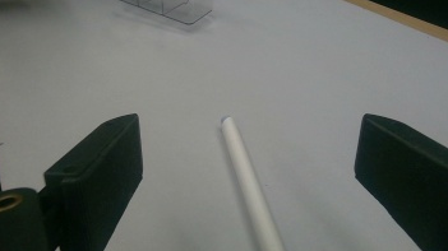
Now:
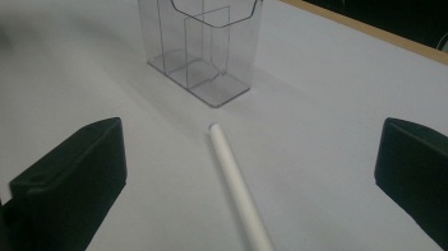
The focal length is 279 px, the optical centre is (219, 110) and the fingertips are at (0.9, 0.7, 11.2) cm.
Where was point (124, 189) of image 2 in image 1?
[141, 183]
